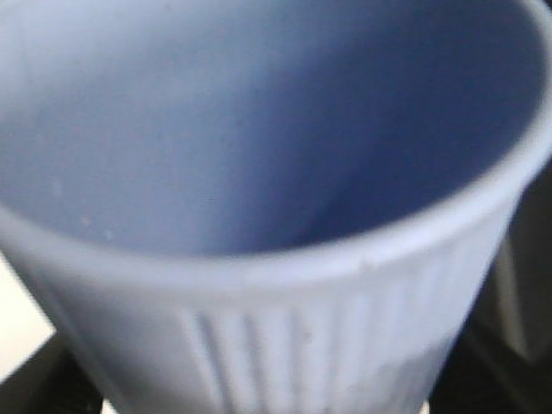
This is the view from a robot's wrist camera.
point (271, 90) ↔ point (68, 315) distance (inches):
3
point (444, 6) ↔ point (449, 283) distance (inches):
2
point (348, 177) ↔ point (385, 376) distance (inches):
2
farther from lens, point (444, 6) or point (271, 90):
point (271, 90)
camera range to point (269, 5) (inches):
4
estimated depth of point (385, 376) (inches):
3
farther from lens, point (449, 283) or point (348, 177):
point (348, 177)
